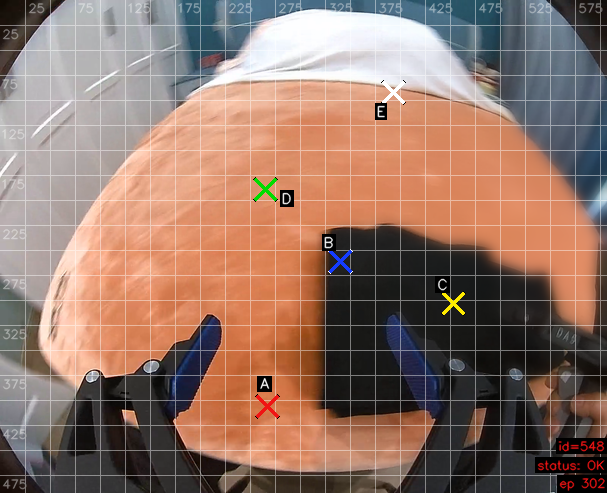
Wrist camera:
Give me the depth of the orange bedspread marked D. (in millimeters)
373 millimeters.
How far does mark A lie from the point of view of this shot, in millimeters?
196 millimeters.
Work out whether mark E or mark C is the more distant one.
Mark E.
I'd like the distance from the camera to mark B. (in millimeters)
277 millimeters.
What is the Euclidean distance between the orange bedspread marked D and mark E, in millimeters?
772 millimeters.
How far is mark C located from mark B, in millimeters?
146 millimeters.
